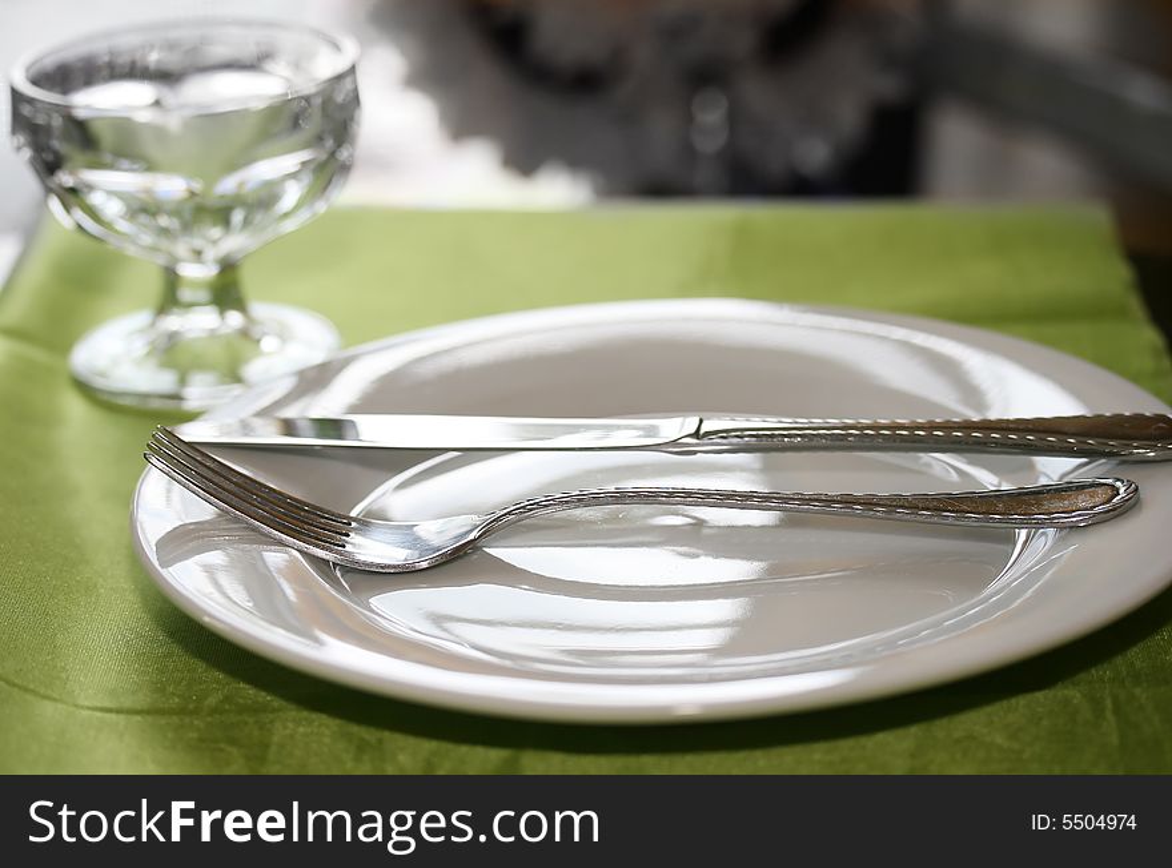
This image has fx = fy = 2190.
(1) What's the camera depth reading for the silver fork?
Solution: About 44.4 cm.
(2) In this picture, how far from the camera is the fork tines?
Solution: About 44.6 cm.
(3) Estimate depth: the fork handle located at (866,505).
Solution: About 44.3 cm.
